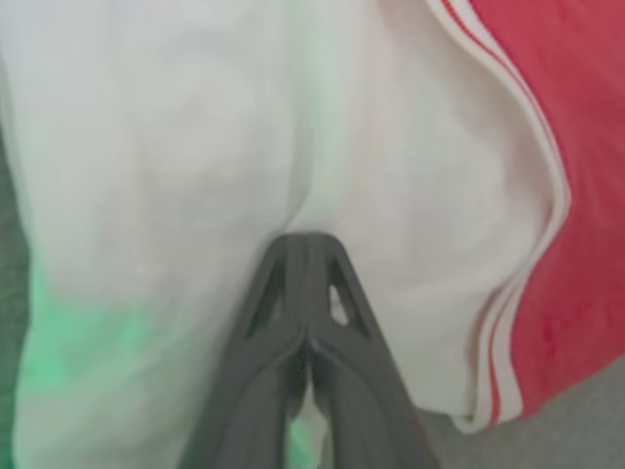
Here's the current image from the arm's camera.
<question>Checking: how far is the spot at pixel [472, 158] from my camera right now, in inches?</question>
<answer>5 in</answer>
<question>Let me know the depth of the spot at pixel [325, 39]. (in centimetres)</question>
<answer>11 cm</answer>
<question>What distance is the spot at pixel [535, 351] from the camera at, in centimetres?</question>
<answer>14 cm</answer>
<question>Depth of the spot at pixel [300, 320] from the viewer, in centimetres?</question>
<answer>8 cm</answer>
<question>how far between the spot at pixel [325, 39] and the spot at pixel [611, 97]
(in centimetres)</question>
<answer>10 cm</answer>
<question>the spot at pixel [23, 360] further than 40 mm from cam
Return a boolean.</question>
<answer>True</answer>
